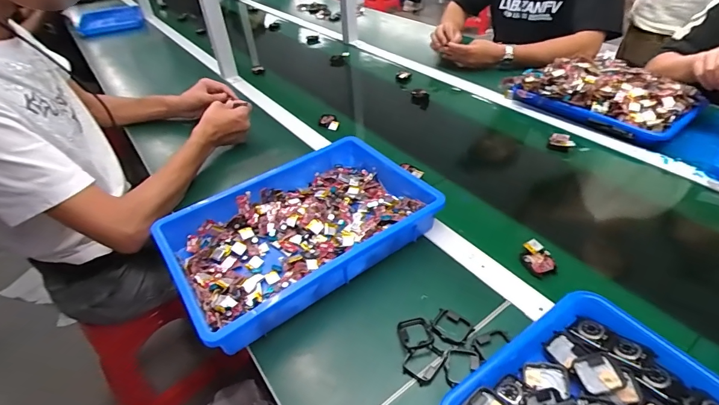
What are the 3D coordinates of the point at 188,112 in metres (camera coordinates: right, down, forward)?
(-0.497, -0.262, 1.138)

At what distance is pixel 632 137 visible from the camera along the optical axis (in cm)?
74.3

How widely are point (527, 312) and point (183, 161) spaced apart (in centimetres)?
65.6

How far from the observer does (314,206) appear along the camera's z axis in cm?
63.1

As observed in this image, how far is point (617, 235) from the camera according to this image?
1461 millimetres

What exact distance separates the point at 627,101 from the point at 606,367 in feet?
1.943

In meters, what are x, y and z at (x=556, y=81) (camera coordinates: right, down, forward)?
(0.428, -0.262, 0.849)

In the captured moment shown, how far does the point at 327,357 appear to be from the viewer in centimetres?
46.5

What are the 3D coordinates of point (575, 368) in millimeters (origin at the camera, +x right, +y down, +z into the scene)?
(218, 168, 395)

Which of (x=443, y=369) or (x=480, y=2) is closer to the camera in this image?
(x=443, y=369)

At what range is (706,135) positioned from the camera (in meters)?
0.764

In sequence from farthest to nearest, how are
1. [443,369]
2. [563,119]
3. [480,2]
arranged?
[480,2]
[563,119]
[443,369]

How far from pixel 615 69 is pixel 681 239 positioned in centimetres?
56.6

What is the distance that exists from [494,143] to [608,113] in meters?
0.769

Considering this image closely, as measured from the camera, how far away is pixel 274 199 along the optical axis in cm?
66.2

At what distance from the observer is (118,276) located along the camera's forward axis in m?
0.849

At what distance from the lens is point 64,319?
1.614 meters

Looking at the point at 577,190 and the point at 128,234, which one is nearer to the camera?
the point at 128,234

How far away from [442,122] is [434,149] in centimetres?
14.1

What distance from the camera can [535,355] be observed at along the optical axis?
415 mm

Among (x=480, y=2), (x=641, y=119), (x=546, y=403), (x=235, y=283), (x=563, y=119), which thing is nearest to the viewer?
(x=546, y=403)

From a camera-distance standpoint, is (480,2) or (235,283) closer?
(235,283)

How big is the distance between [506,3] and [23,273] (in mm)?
2333
